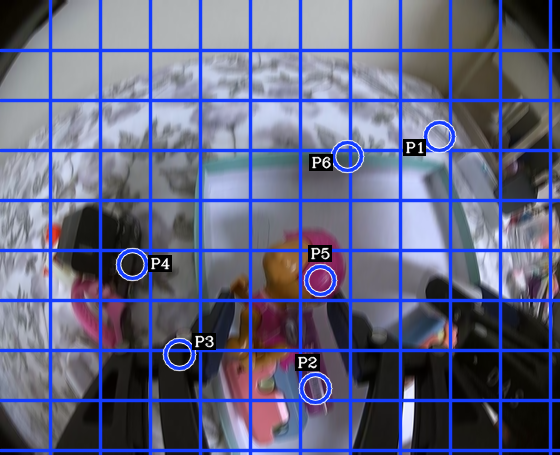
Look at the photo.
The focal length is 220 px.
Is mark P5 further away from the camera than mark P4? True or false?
false
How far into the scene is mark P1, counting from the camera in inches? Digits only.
8.6
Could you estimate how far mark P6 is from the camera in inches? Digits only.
6.1
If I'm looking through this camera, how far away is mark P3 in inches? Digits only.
2.5
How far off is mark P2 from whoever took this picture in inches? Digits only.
4.6
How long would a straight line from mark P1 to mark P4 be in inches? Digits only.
15.2
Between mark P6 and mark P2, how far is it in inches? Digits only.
6.7
